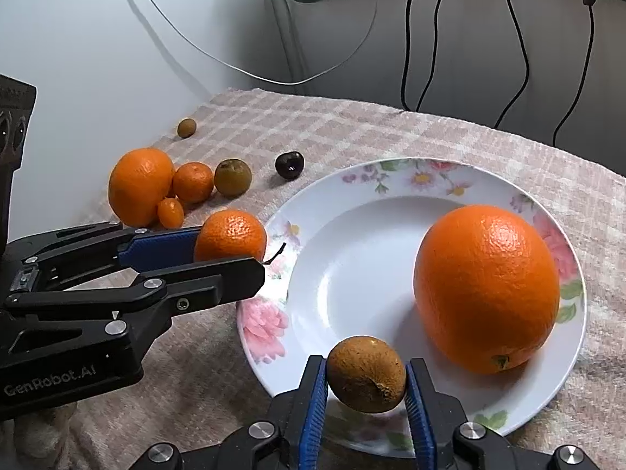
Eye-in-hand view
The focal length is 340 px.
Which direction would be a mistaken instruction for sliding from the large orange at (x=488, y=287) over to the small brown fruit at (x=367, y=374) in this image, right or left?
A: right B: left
A
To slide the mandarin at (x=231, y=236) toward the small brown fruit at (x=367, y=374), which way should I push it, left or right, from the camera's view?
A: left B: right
B
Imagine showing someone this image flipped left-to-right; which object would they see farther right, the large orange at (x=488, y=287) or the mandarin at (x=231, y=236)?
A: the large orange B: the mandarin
B
